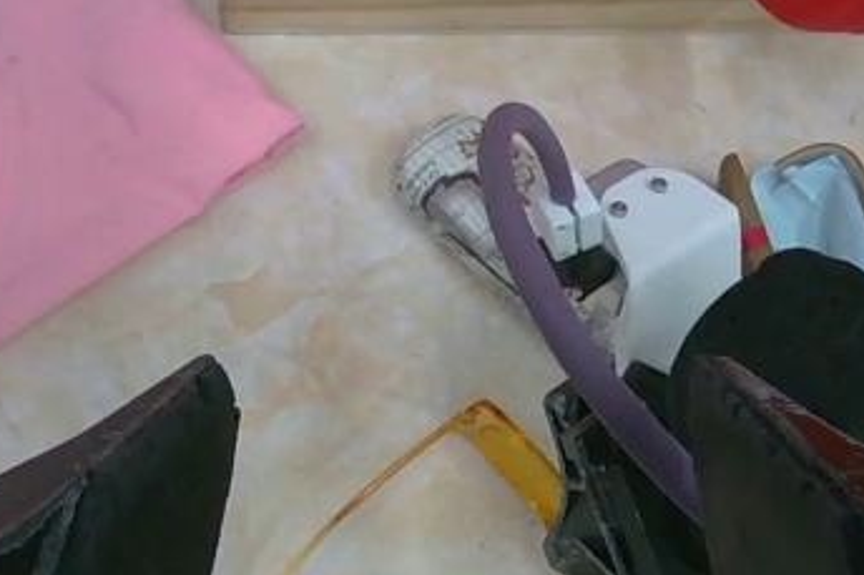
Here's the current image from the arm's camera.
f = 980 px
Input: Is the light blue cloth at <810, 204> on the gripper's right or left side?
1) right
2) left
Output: 1)
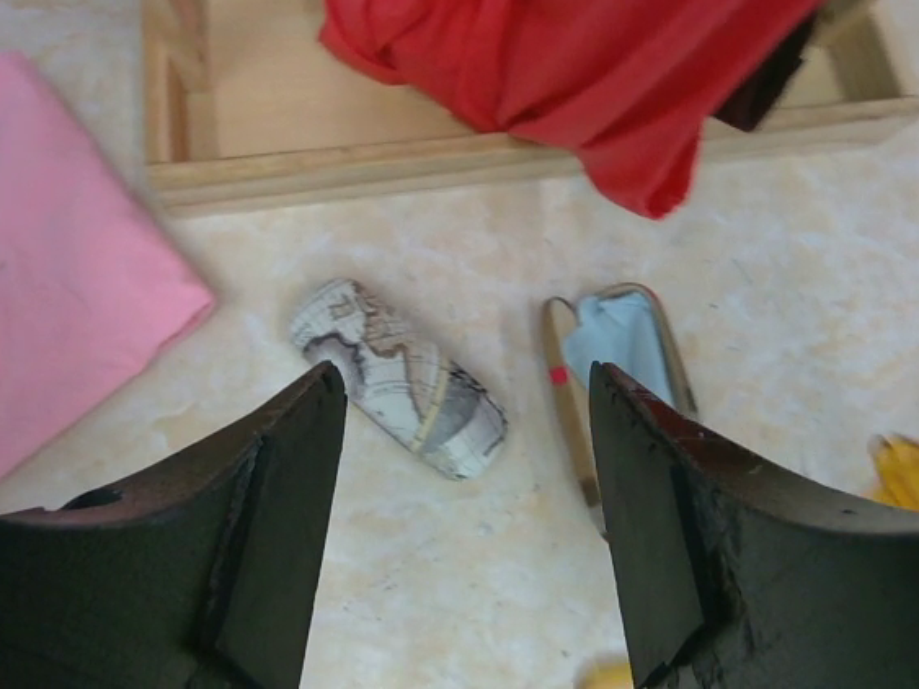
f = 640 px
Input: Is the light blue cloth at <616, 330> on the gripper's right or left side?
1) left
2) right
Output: 2)
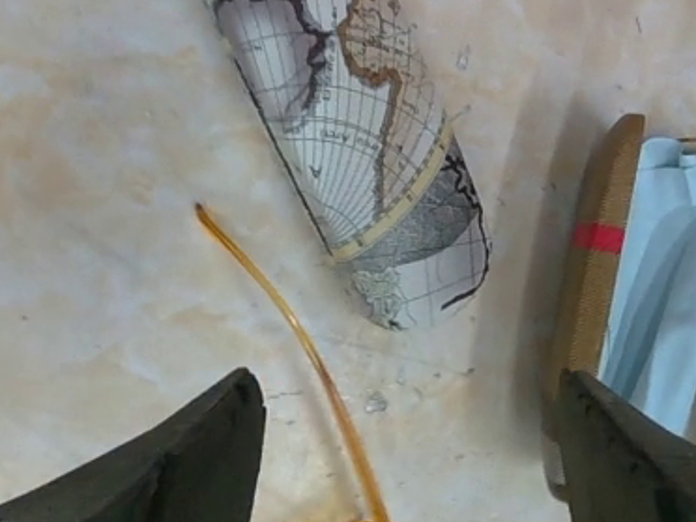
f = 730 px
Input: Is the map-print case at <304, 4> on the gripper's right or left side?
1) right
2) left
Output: 2)
